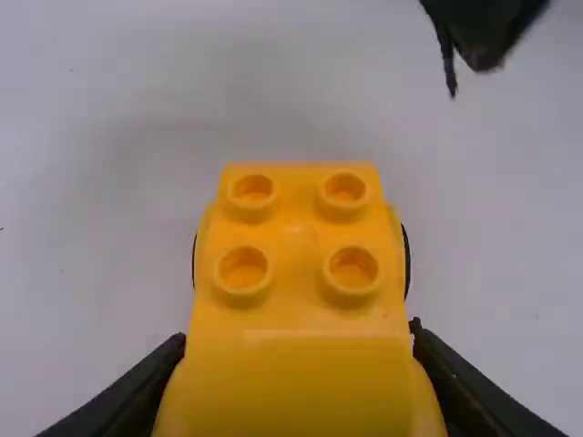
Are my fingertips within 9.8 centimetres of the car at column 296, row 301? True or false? True.
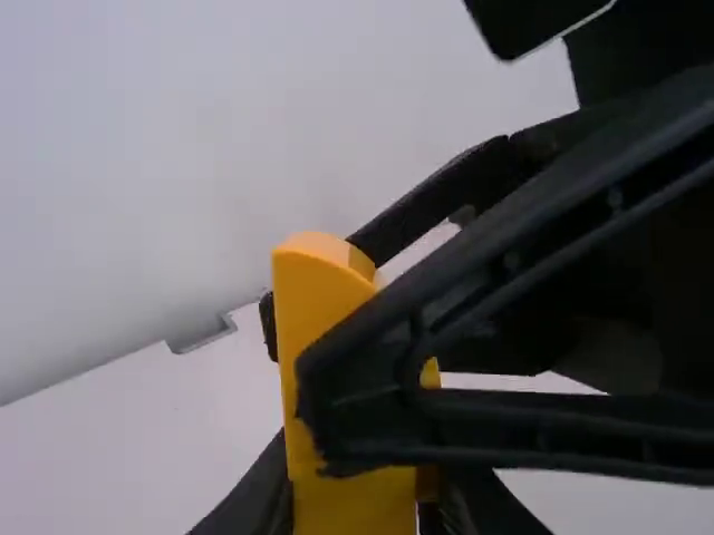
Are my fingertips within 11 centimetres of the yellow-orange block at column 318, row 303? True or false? True.
